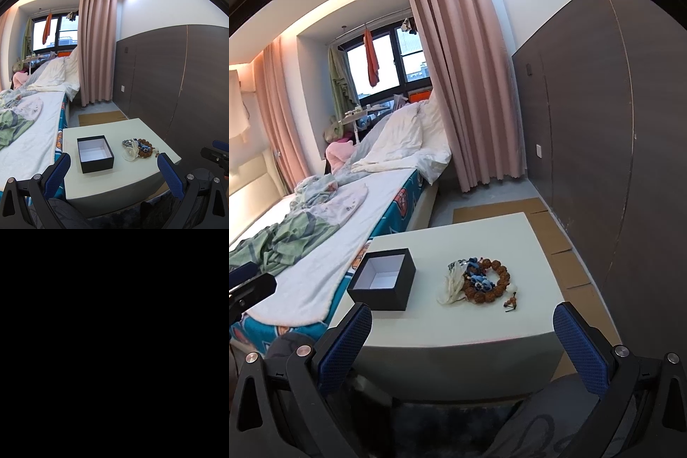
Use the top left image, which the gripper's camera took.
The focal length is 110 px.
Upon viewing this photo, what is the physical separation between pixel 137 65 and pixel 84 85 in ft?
2.924

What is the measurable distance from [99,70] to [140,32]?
919 mm

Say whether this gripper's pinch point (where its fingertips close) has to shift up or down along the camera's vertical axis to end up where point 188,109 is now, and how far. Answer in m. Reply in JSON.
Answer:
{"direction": "up", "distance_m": 0.088}

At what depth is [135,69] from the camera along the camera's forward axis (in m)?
1.284

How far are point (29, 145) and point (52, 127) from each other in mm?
171

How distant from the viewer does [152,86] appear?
1.028 meters

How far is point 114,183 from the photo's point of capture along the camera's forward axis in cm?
27.6

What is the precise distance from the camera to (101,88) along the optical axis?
189.6 centimetres

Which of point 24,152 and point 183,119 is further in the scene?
point 183,119

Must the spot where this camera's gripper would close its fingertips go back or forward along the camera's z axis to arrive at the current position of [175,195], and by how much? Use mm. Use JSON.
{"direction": "back", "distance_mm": 73}

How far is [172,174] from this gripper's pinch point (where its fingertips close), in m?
0.076

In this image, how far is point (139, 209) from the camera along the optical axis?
19.00 inches

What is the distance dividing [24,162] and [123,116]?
146.8 centimetres

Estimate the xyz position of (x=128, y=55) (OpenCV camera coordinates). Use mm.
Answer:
(200, -840, 1381)

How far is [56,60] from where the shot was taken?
1.572 meters

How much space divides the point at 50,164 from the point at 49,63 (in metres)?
1.862

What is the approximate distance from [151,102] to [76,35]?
259.6 centimetres

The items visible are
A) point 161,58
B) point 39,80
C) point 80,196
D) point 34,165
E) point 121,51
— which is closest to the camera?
point 80,196

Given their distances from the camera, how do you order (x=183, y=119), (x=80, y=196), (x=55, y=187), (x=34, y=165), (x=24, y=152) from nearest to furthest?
(x=55, y=187), (x=80, y=196), (x=34, y=165), (x=24, y=152), (x=183, y=119)

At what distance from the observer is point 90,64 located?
160.9cm

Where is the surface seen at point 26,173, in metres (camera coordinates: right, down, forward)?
(-0.306, 0.197, 0.240)

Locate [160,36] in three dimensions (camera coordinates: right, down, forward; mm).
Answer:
(435, -749, 766)

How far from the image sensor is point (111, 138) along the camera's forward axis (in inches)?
18.96

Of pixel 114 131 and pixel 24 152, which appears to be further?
pixel 114 131

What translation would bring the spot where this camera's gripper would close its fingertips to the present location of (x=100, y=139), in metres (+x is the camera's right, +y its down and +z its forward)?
(-0.050, 0.050, 0.275)

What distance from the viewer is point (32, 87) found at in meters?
1.141

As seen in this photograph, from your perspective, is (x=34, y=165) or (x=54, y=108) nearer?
(x=34, y=165)
